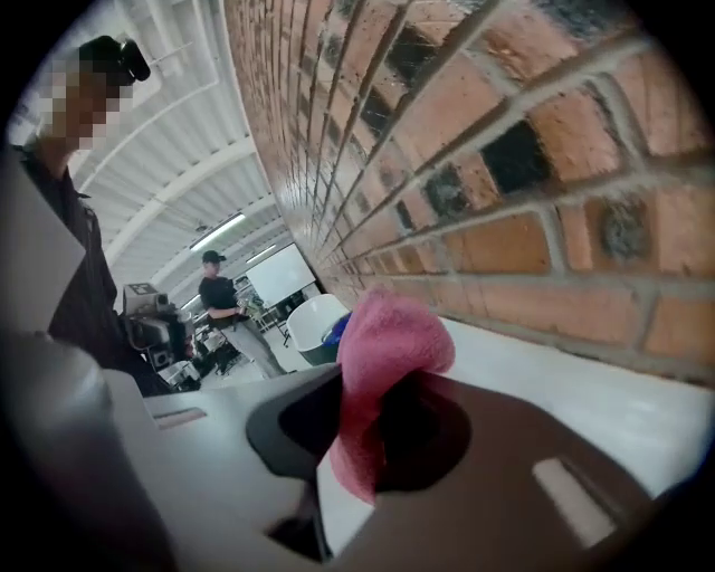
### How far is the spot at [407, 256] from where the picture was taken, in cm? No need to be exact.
27 centimeters.

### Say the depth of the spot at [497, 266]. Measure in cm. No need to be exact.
13 centimeters.

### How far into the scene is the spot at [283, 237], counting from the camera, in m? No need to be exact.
4.65 meters.

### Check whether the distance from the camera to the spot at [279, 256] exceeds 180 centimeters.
Yes.

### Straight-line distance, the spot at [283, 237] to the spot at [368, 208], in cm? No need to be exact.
504 centimeters.

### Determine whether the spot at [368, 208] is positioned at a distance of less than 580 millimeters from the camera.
Yes.

